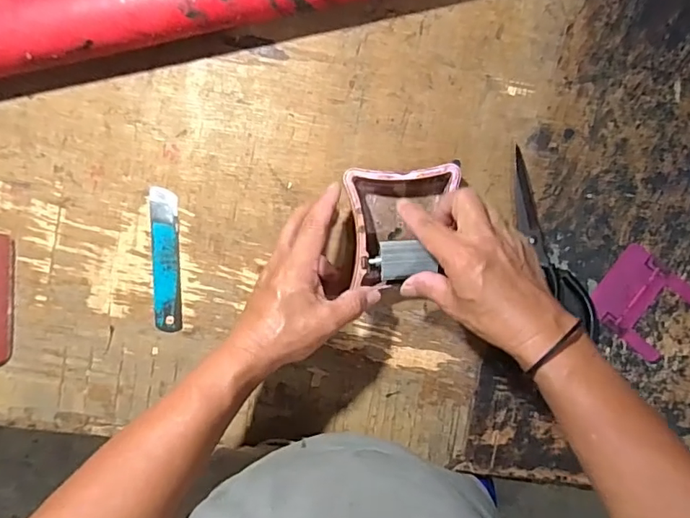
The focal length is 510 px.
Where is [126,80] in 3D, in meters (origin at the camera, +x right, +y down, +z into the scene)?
(-0.192, -0.159, 0.478)

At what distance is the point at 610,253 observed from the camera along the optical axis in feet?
1.591

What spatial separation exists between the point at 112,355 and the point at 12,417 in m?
0.104

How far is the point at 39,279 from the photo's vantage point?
1.612 ft

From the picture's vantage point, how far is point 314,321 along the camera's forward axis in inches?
15.85

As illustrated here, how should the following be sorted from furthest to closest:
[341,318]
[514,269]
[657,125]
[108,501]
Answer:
[657,125], [341,318], [514,269], [108,501]

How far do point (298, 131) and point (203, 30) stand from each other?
4.33 inches

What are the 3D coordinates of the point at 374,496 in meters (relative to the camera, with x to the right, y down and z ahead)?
(0.018, 0.144, 0.308)

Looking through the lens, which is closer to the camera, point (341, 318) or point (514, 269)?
point (514, 269)

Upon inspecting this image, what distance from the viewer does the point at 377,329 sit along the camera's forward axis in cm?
49.3

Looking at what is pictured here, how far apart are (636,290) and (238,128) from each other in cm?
41.8

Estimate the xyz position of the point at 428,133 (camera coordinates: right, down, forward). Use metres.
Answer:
(0.080, -0.120, 0.481)

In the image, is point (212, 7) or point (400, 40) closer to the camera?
point (212, 7)

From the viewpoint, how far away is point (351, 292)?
1.410ft

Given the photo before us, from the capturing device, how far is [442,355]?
1.624ft

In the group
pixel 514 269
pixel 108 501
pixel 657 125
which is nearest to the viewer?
pixel 108 501

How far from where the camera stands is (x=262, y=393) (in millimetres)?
498

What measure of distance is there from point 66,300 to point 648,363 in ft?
1.856

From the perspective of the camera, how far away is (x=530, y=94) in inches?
18.66

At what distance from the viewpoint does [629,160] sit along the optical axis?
0.477 metres

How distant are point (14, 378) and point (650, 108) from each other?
0.650 metres

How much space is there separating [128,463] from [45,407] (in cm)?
21.6

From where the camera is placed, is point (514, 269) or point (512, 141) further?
point (512, 141)
